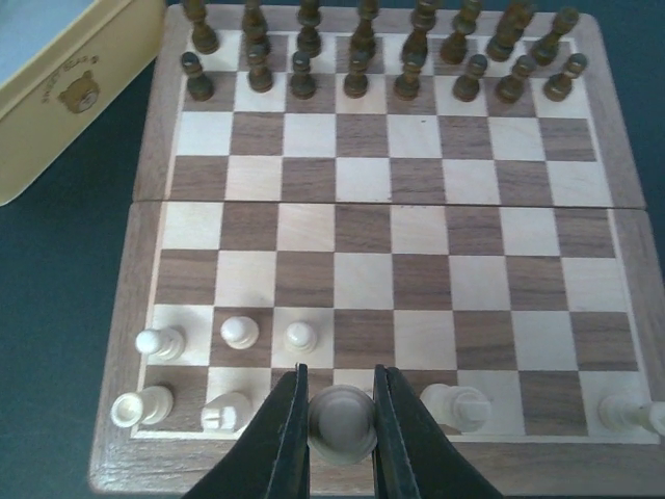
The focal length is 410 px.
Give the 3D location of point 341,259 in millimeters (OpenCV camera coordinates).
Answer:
(7, 5, 216)

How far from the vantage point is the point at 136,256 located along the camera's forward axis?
214mm

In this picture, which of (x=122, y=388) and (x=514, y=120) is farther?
(x=514, y=120)

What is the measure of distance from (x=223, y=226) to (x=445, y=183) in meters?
0.125

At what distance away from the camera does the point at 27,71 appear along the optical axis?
0.212 metres

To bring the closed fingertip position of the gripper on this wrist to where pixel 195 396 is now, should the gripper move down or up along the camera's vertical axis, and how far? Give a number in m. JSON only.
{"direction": "down", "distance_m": 0.037}

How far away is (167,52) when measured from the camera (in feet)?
0.835

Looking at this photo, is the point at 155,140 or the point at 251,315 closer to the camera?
the point at 251,315

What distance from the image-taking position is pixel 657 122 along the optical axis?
0.900 feet

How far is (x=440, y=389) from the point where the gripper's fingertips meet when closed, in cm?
10.6

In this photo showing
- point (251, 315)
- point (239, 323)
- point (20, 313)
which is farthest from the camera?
point (20, 313)

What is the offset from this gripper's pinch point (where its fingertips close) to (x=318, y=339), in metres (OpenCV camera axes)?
(-0.008, 0.011, 0.108)

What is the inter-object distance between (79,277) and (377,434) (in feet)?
0.718

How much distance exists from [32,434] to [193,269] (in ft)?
0.395

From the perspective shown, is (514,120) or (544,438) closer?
(544,438)

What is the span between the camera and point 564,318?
20.9 cm

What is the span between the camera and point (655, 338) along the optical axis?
8.12 inches

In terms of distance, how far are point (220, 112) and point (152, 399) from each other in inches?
6.35

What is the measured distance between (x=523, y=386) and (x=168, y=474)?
0.570 ft

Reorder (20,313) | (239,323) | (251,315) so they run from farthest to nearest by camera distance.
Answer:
(20,313), (251,315), (239,323)

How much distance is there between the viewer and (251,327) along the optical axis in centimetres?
19.6

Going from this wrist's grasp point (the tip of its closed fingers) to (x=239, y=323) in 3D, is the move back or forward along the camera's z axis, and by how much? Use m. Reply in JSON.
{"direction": "forward", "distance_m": 0.083}

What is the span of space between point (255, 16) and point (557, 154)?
7.56 inches

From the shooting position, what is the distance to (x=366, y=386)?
198 millimetres

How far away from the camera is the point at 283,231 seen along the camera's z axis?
0.220m

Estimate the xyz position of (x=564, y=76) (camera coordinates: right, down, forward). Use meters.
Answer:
(0.139, -0.102, 0.236)

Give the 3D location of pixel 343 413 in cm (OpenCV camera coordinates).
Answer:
(0.3, 3.6, 9.1)
